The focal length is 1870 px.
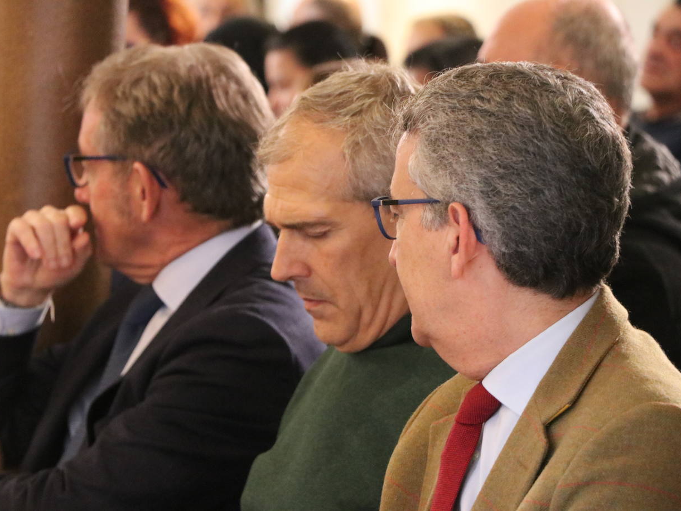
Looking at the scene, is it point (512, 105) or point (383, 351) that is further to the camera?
point (383, 351)

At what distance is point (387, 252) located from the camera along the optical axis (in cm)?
342

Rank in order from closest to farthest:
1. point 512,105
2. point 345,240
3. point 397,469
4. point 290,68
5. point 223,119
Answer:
point 512,105, point 397,469, point 345,240, point 223,119, point 290,68

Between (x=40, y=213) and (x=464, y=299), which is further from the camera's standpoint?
(x=40, y=213)

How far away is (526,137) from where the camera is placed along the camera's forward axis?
229 centimetres

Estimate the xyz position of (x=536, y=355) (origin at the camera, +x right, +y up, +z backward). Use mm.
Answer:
(254, -129, -2417)

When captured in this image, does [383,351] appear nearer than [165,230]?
Yes

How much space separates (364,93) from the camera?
3.43 metres

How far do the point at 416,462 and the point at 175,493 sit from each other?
0.92 metres

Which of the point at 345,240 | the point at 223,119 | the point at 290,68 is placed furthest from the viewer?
the point at 290,68

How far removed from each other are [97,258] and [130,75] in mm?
509

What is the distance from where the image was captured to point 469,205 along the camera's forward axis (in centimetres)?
240

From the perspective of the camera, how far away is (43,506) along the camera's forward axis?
143 inches

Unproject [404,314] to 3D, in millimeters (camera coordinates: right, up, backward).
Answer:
(118, -109, -3460)

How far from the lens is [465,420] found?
2.56 metres

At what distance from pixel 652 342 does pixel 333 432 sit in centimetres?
101

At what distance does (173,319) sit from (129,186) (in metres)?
0.43

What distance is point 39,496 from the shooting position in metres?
3.67

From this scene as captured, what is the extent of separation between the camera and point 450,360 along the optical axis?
2600mm

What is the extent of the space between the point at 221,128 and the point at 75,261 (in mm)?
596

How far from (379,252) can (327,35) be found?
14.6ft

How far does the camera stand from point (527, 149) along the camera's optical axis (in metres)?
2.29

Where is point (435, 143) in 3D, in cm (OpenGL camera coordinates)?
(12, 15, -245)
